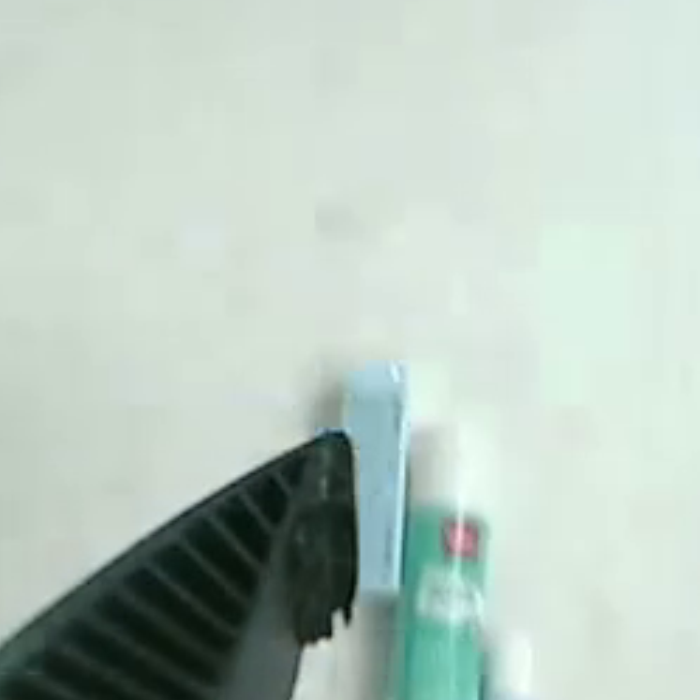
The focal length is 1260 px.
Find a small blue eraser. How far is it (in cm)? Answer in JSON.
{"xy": [378, 417], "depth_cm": 30.5}
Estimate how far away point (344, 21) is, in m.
0.385
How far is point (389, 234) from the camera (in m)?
0.348
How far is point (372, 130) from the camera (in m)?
0.366
